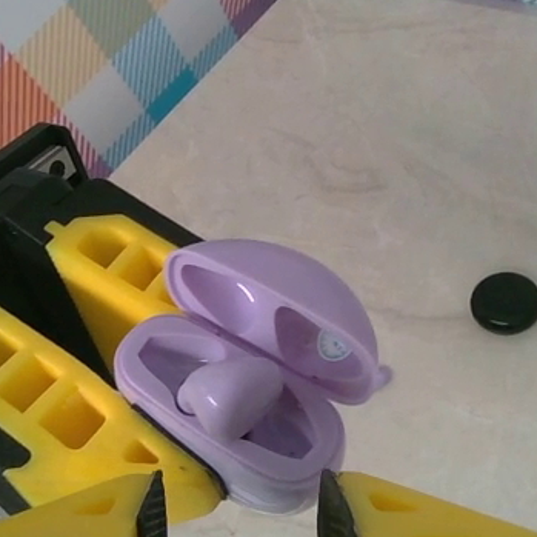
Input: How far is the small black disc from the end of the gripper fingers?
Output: 40.2 cm
